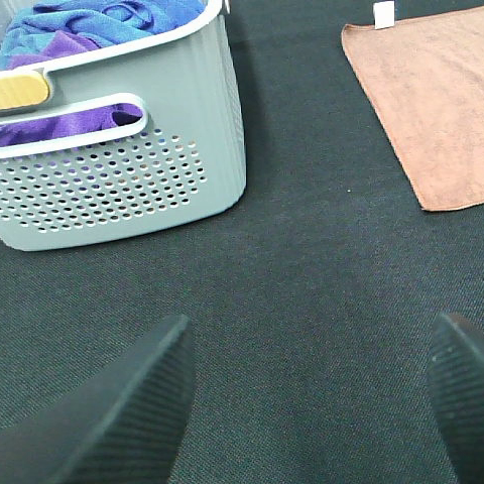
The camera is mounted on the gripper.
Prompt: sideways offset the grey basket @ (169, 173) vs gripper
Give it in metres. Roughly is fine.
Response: Should be 0.11 metres left.

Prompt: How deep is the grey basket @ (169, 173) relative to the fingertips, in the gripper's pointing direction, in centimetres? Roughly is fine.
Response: I'd say 30 centimetres.

